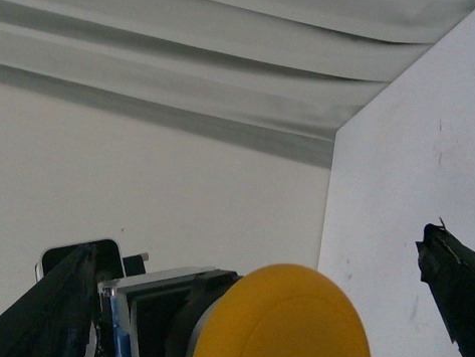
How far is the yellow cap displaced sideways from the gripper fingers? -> Right 0.6 centimeters
